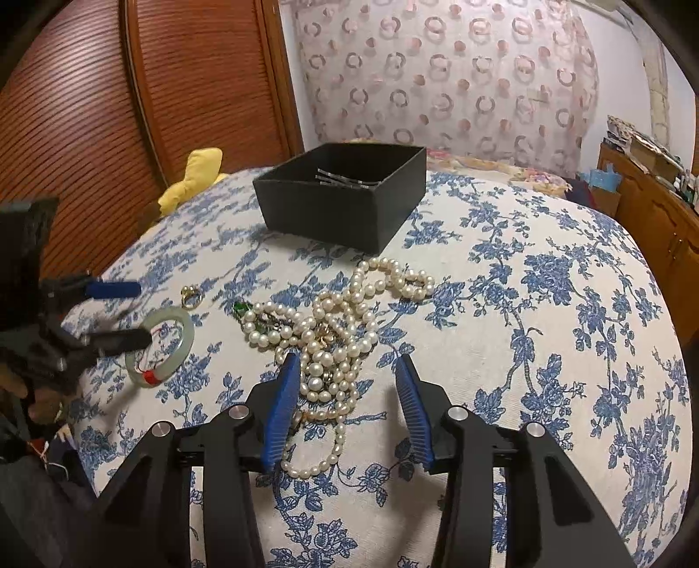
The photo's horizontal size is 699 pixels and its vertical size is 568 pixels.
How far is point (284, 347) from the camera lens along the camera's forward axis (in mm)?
159

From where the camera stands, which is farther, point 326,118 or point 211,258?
point 326,118

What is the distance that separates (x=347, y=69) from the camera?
1.548 metres

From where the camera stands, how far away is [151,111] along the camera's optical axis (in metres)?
0.552

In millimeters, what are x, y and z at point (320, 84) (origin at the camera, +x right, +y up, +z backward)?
(-226, 1721, -1710)

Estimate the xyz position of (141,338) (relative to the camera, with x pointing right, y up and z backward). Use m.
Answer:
(-0.137, -0.029, -0.139)

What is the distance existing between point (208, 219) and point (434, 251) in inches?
11.44

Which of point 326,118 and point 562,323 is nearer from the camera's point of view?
point 562,323

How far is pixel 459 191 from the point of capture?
283 millimetres

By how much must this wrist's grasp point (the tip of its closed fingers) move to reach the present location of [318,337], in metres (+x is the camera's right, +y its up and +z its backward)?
(-0.018, 0.012, -0.026)

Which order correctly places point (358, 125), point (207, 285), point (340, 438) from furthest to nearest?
1. point (358, 125)
2. point (207, 285)
3. point (340, 438)

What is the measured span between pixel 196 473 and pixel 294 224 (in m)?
0.212

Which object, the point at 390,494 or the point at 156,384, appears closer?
the point at 390,494

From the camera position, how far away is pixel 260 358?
0.157 meters

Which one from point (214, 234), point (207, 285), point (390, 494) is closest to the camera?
point (390, 494)

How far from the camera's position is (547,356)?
0.126m

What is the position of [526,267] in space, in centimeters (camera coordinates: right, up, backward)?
(14.3, 2.2, -18.1)

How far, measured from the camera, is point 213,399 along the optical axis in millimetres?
138

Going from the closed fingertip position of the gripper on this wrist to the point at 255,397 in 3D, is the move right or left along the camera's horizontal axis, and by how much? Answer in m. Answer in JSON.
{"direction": "left", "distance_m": 0.032}

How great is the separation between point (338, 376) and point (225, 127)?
3.804 feet

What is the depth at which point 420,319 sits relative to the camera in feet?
0.531

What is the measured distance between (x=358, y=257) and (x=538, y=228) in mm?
187

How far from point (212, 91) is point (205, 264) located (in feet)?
3.289

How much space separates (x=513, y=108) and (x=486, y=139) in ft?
1.145

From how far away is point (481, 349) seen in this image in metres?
0.140

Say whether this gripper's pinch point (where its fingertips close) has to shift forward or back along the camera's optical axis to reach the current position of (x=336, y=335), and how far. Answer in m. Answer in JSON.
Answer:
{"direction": "forward", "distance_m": 0.030}

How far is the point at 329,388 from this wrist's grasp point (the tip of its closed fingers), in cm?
1.6
